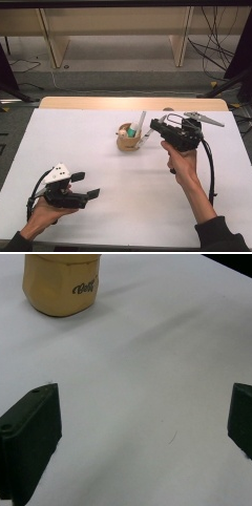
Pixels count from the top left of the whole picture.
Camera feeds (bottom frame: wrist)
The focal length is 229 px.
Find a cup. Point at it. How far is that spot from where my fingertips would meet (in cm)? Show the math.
Where the fingertips would meet: at (146, 395), depth ≈ 11.4 cm
Cup: at (61, 281), depth ≈ 22.5 cm
Forward = object depth - fingertip depth = 22.5 - 11.4 = 11.1 cm
Right of the fingertips ≈ -7.5 cm
Down from the fingertips ≈ -10.5 cm
Total distance = sqrt(forward^2 + right^2 + down^2) = sqrt(11.1^2 + (-7.5)^2 + (-10.5)^2) = 17.0 cm
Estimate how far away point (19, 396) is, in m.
0.176
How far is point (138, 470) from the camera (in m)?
0.154
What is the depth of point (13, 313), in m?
0.246
